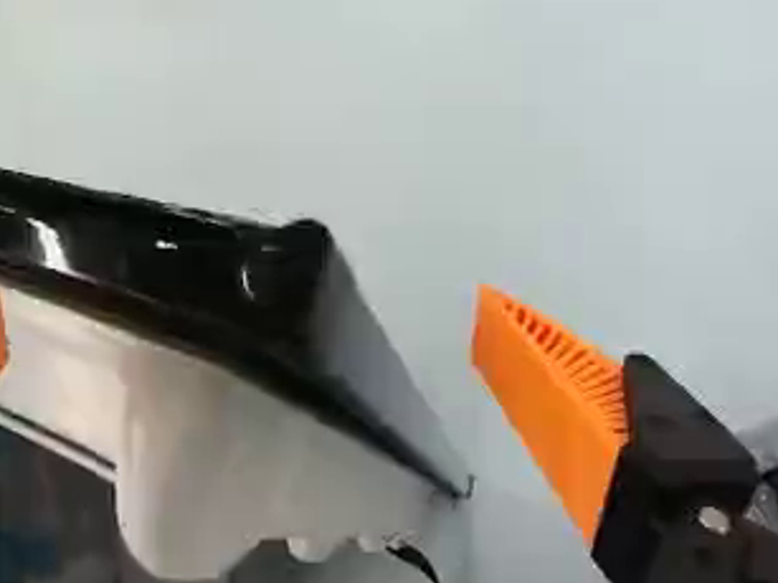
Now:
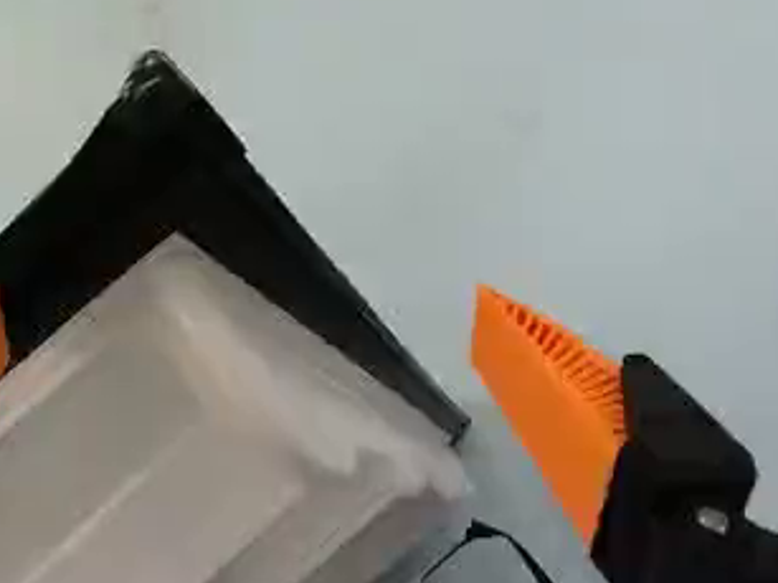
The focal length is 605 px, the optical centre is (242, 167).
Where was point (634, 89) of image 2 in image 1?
[671, 29]
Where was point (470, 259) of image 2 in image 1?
[478, 143]
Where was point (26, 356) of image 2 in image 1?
moved
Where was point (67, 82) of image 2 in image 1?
out of view
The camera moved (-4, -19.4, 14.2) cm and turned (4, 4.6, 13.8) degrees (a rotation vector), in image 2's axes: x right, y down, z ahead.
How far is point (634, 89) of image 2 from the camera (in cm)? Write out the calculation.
Match in image 1: (671, 29)
Lens distortion: small
Without the rotation = (671, 29) rotated by (-4, -4.6, -13.8) degrees = (559, -8)
Parallax in y = -8 - 89 = -97 px
Pixels from centre = -8 - 167 = -175 px
Depth = (focal length × move down - pixels from centre × move ahead) / parallax = (605 × (-19.4) - (-175) × 14.2) / (-97) = (-11737 - (-2485)) / (-97) = -9252 / (-97) = 95.4 cm
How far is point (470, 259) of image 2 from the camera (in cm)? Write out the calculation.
Match in image 1: (478, 143)
Lens distortion: small
Without the rotation = (478, 143) rotated by (-4, -4.6, -13.8) degrees = (416, 137)
Parallax in y = 137 - 259 = -122 px
Pixels from centre = 137 - 167 = -30 px
Depth = (focal length × move down - pixels from centre × move ahead) / parallax = (605 × (-19.4) - (-30) × 14.2) / (-122) = (-11737 - (-426)) / (-122) = -11311 / (-122) = 92.7 cm
